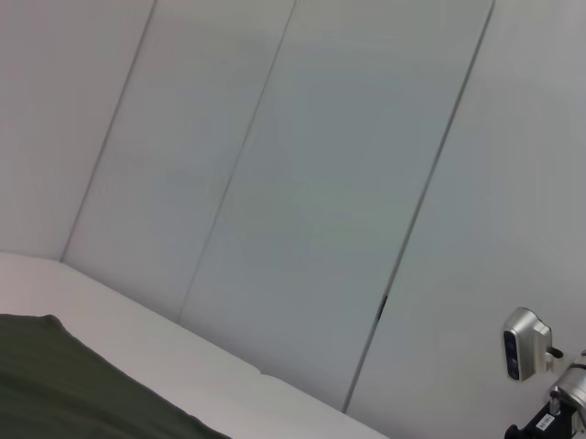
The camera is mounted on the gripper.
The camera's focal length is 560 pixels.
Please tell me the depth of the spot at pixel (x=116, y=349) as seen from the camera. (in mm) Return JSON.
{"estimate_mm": 785}

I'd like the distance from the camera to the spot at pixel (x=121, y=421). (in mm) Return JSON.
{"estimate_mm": 549}

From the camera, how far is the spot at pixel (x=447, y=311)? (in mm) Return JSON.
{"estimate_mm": 882}

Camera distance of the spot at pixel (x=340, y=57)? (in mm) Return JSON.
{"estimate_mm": 1033}

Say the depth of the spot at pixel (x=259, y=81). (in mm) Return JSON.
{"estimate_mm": 1095}

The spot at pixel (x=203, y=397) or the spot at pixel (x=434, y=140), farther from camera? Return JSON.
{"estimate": "spot at pixel (x=434, y=140)"}

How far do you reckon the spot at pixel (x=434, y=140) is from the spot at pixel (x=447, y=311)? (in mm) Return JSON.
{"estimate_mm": 283}

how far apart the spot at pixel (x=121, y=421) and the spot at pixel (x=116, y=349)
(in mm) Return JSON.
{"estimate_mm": 249}

